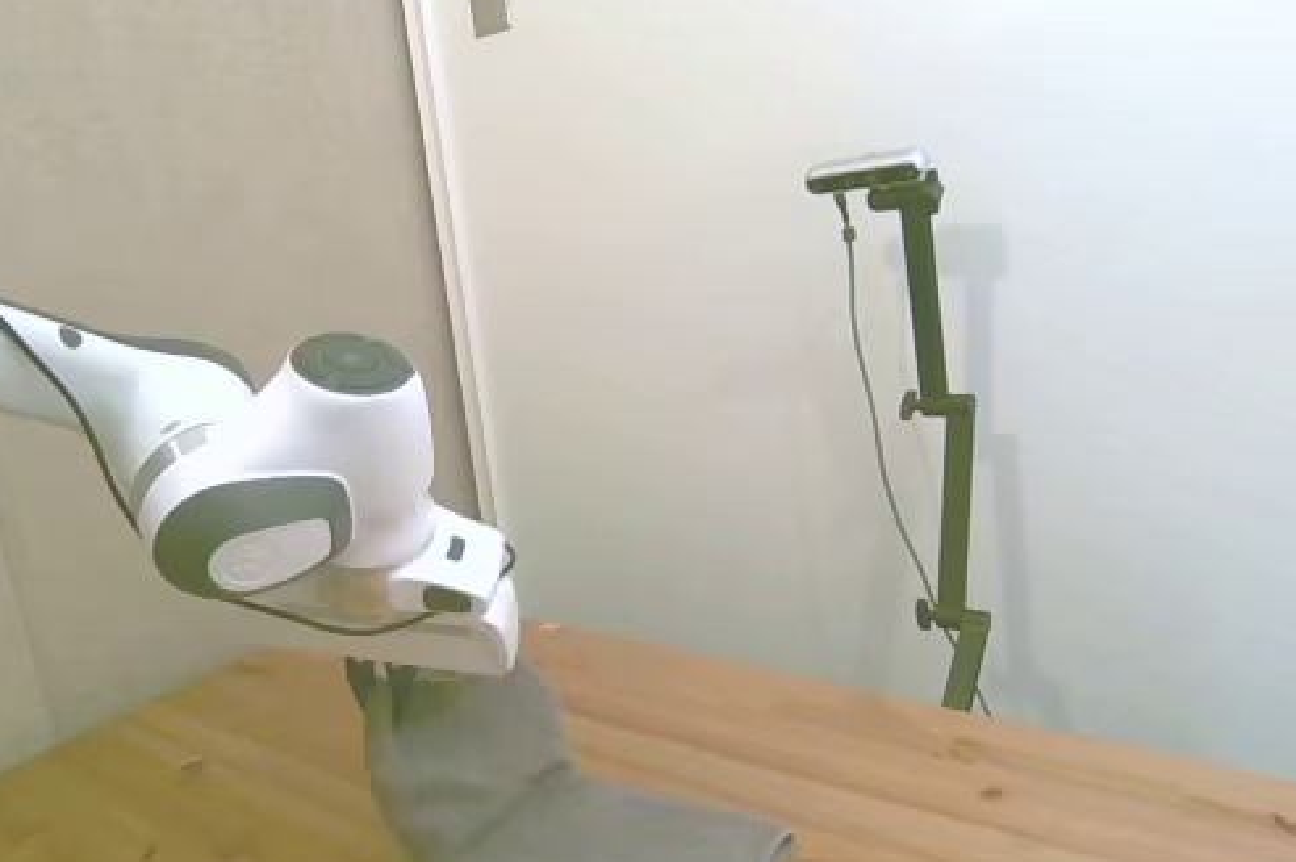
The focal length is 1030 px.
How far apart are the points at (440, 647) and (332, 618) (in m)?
0.08
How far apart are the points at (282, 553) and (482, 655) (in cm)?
19.5
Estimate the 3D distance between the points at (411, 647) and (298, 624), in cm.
8.1
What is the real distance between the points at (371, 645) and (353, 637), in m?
0.01
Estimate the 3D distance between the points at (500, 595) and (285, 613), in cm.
15.2
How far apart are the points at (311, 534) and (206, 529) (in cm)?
5.8
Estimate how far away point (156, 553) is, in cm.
56.1
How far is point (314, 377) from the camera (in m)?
0.57
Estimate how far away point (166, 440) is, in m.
0.58
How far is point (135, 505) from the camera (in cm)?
58.2
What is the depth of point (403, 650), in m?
0.73
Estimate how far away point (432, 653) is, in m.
0.72
